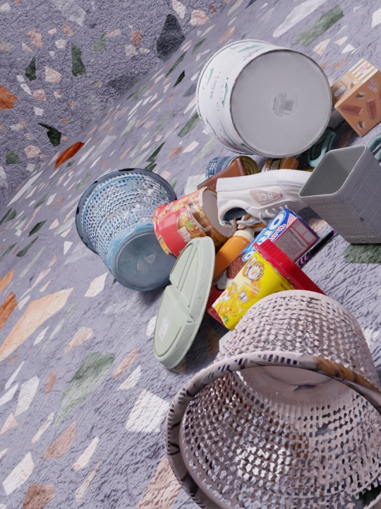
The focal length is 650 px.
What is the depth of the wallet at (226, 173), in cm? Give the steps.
Edges: (197, 189), (252, 159)
Actual size ≈ 12.3 cm
Apparent size = √((252 − 197)² + (189 − 159)²) = 63 px
Distance from the camera = focal length × actual size / apparent size = 650 × 12.3 / 63 = 126.9 cm
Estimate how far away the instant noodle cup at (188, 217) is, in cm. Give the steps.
Edges: (165, 253), (233, 223)
Actual size ≈ 14.0 cm
Apparent size = √((233 − 165)² + (253 − 223)²) = 74 px
Distance from the camera = focal length × actual size / apparent size = 650 × 14.0 / 74 = 123.0 cm
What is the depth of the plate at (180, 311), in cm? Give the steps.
Edges: (204, 236), (165, 368)
Actual size ≈ 22.8 cm
Apparent size = √((204 − 165)² + (368 − 236)²) = 138 px
Distance from the camera = focal length × actual size / apparent size = 650 × 22.8 / 138 = 107.4 cm
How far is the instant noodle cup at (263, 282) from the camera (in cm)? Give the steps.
Edges: (213, 308), (304, 272)
Actual size ≈ 13.5 cm
Apparent size = √((304 − 213)² + (308 − 272)²) = 98 px
Distance from the camera = focal length × actual size / apparent size = 650 × 13.5 / 98 = 89.5 cm
